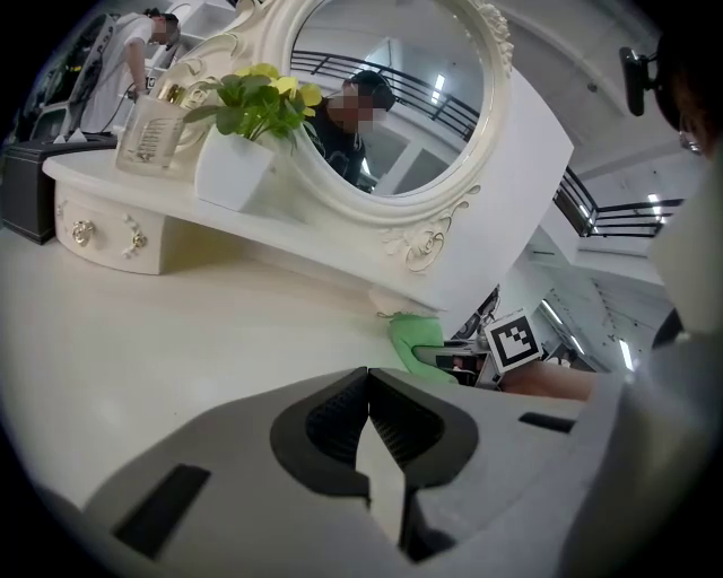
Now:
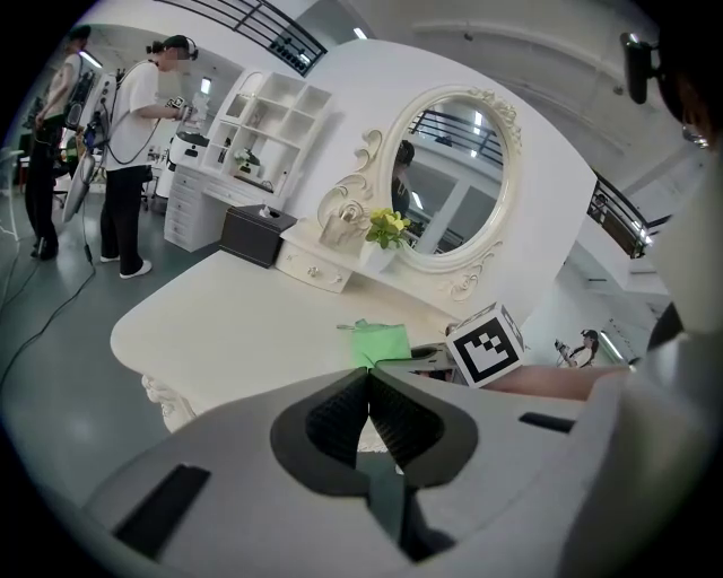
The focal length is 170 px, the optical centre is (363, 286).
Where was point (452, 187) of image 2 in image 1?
[402, 149]
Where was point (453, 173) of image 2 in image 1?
[405, 133]
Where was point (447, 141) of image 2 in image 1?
[402, 101]
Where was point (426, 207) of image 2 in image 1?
[373, 170]
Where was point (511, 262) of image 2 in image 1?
[486, 219]
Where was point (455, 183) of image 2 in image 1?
[406, 145]
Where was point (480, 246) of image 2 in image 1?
[452, 188]
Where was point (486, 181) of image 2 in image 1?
[440, 145]
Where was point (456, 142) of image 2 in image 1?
[412, 103]
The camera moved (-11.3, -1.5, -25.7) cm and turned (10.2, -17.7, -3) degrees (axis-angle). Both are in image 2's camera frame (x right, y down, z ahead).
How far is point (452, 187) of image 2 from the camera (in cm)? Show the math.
In image 1: (402, 149)
Lens distortion: too large to triangulate
Estimated depth ≈ 257.0 cm
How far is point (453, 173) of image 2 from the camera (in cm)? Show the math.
In image 1: (405, 133)
Lens distortion: too large to triangulate
Estimated depth ≈ 247.5 cm
